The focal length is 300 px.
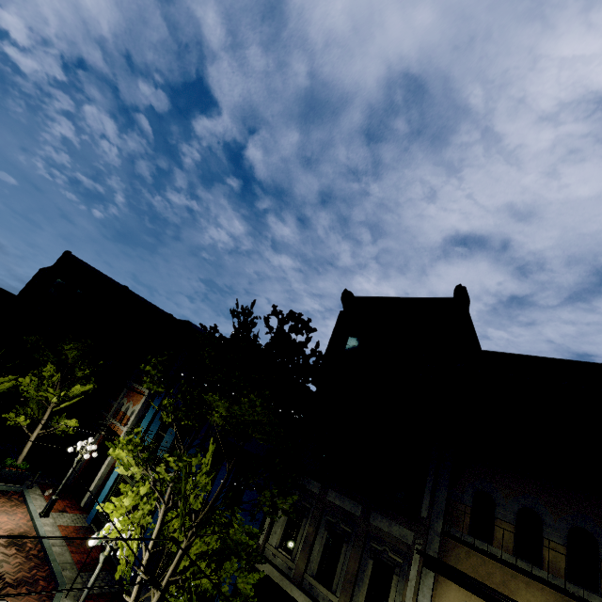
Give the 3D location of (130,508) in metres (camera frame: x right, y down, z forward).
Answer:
(-5.76, 7.00, 10.16)

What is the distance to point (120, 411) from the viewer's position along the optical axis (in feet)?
67.0

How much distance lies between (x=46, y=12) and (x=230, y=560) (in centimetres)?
12549

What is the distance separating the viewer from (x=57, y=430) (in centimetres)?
1764

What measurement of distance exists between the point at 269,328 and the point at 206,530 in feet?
22.5

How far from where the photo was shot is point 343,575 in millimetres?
8930

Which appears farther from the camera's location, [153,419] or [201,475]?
[153,419]

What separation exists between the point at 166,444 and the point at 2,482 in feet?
28.4

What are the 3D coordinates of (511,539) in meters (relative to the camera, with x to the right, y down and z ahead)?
(5.25, 5.95, 7.51)

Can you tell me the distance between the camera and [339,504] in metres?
9.91

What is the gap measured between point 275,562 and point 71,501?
1415 centimetres

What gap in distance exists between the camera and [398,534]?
8641mm

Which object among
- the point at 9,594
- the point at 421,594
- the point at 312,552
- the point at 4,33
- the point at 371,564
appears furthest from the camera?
the point at 4,33

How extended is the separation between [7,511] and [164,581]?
1177 centimetres

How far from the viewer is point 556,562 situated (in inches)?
273

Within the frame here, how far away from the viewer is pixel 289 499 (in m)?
8.91

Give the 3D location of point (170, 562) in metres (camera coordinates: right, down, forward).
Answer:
(-3.93, 7.91, 9.09)

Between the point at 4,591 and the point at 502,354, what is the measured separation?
58.7ft

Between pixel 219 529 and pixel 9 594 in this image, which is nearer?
pixel 9 594

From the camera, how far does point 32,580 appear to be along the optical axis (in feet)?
35.3

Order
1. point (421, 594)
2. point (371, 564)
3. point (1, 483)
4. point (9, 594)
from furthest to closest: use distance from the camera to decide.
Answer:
point (1, 483)
point (371, 564)
point (421, 594)
point (9, 594)

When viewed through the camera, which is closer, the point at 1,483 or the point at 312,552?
the point at 312,552

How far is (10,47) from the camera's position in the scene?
77.9 m
